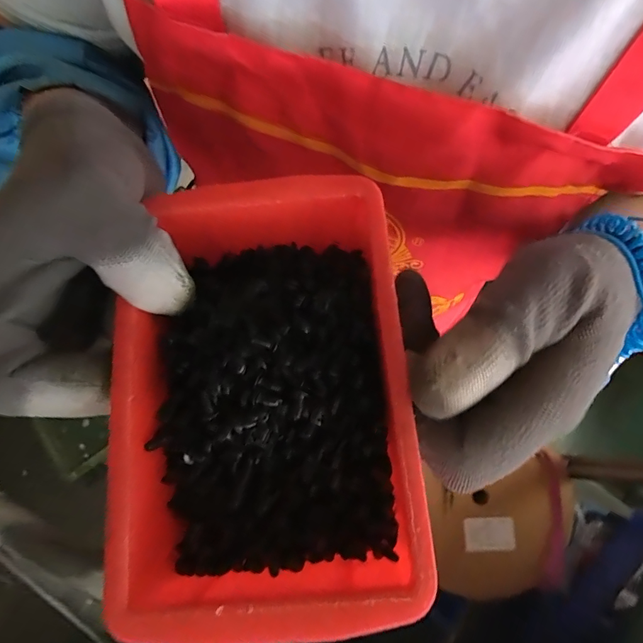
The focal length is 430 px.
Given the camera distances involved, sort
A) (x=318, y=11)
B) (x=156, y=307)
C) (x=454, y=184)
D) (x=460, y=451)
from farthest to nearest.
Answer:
(x=454, y=184)
(x=318, y=11)
(x=156, y=307)
(x=460, y=451)

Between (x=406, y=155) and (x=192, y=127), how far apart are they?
0.12m

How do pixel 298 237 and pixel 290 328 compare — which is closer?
pixel 290 328

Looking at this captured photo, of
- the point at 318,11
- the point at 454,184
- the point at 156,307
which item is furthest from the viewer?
the point at 454,184

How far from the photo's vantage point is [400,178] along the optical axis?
0.21m

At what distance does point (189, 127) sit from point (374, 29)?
0.385 ft

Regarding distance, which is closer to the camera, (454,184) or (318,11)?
(318,11)

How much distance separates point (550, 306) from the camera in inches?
5.42

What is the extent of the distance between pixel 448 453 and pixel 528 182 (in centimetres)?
15.3

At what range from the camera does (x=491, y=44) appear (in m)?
0.18

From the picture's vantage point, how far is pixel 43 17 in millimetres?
238

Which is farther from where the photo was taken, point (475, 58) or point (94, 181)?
point (475, 58)

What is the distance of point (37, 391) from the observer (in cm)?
14.4

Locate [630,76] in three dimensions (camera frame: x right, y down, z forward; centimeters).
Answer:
(12.9, -10.2, 17.6)

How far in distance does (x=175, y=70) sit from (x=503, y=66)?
5.89 inches

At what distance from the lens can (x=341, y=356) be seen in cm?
15.7

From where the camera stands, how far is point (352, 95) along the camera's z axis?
18.8 cm

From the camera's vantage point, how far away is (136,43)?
0.21 m

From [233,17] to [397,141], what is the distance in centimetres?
8.7

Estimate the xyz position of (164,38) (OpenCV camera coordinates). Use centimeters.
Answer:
(-6.9, -12.5, 19.6)

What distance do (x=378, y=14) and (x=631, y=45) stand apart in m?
0.10

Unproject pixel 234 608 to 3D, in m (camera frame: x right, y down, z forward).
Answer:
(-0.025, 0.083, 0.125)

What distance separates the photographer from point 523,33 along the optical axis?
0.17m
